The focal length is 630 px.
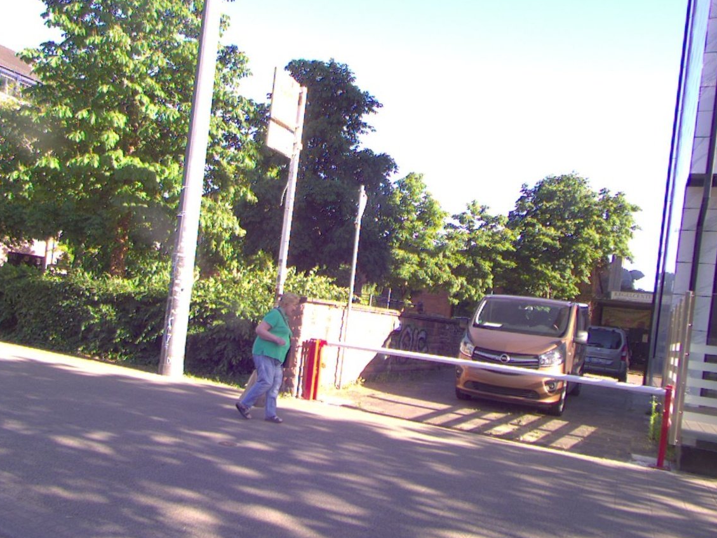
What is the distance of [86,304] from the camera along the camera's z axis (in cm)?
1247

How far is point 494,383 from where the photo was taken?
10518 millimetres

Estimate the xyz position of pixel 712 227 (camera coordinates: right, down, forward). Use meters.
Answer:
(6.35, -0.69, 11.90)

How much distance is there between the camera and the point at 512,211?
38141 mm

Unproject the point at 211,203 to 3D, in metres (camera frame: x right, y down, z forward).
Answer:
(-3.22, -1.37, 13.57)

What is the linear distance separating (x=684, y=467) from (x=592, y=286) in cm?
3303

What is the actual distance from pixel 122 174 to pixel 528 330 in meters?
8.04

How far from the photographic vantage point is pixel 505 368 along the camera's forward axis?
8841 millimetres

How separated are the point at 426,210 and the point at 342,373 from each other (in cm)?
2520

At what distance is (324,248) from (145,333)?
11.4 metres

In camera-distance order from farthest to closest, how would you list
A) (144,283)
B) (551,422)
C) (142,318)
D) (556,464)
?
(144,283), (142,318), (551,422), (556,464)

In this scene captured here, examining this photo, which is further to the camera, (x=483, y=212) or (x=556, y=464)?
(x=483, y=212)

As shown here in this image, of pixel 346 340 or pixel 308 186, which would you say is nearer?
pixel 346 340

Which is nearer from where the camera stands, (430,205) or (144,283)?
(144,283)

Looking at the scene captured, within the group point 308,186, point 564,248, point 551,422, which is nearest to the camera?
point 551,422

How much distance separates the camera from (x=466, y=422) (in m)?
9.55

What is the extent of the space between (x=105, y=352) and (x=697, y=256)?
443 inches

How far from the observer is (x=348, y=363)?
11.5m

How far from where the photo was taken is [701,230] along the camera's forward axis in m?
11.8

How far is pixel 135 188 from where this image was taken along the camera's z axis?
1344cm

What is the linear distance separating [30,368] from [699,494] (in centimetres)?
947

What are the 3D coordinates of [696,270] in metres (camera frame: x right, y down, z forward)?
(6.03, 0.06, 11.77)

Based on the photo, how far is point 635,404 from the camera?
44.6 feet
